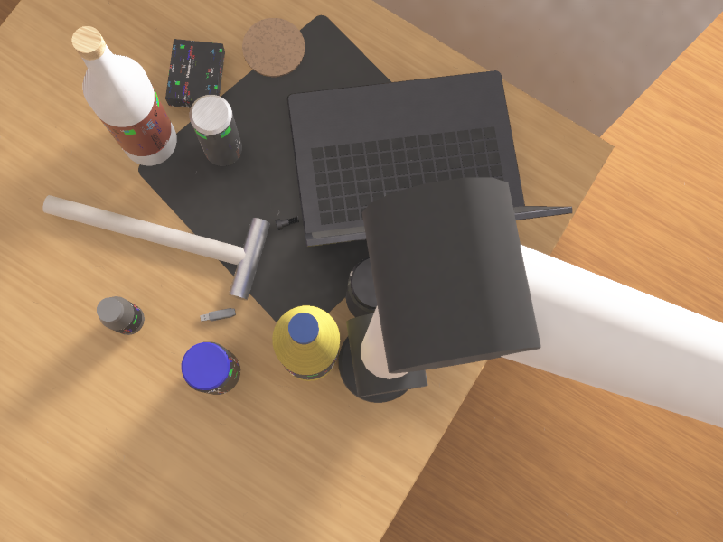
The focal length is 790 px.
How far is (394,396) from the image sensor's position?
1.035m

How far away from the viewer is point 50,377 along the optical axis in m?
1.054

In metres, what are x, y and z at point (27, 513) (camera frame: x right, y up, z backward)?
(-0.430, -0.312, -1.021)

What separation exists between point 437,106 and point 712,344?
2.409ft

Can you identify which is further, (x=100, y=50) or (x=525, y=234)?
(x=525, y=234)

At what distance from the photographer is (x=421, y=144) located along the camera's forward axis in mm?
1121

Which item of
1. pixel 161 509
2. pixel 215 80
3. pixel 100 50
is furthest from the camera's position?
pixel 215 80

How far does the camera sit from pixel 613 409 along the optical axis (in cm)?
168.5

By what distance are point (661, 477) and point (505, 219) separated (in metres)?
1.450

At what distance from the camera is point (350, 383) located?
1035 mm

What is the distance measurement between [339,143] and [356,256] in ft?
0.536

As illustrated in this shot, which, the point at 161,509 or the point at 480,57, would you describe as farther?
the point at 480,57

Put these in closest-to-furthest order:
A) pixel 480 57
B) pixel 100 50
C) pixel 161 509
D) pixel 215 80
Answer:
pixel 100 50
pixel 161 509
pixel 215 80
pixel 480 57

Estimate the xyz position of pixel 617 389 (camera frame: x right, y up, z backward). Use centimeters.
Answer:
(14.8, -6.9, -45.9)

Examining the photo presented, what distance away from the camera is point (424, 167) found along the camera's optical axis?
1.115 meters

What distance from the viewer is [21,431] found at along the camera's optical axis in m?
1.039

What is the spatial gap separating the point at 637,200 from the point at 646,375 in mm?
1420

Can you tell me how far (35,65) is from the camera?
1.132m

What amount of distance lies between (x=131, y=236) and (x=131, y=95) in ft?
0.753

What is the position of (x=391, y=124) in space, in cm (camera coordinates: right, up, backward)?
(4.3, 20.8, -112.5)

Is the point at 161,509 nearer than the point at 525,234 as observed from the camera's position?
Yes

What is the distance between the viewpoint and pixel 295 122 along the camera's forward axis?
1.119 metres

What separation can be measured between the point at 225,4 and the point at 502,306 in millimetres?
915
